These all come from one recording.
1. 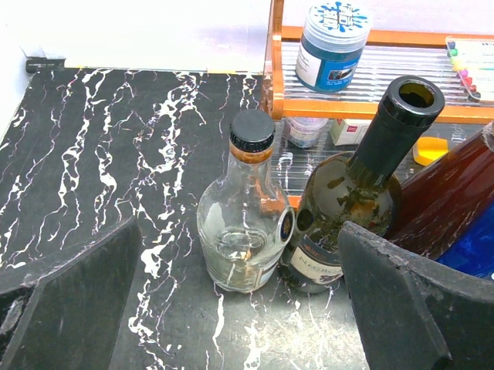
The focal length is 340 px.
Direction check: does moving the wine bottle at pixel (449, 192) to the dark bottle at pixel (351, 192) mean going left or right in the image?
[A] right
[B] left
B
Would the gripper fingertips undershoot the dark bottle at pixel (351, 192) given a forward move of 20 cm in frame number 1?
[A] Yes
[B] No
B
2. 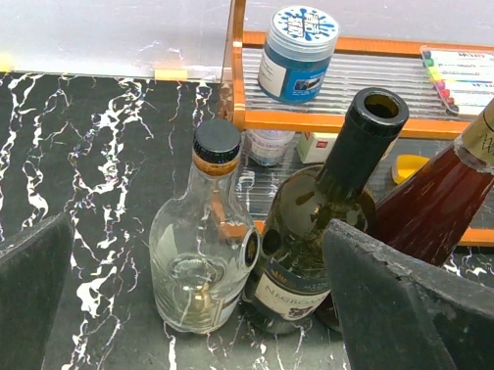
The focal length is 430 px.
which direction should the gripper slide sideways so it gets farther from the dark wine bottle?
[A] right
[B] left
B
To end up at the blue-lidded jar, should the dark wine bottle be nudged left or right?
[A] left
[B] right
A
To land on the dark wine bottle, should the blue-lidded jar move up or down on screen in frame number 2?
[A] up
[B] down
B
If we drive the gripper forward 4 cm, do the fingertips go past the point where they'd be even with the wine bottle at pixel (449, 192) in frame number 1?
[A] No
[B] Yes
A
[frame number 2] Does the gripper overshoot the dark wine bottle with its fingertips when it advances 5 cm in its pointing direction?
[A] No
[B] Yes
A
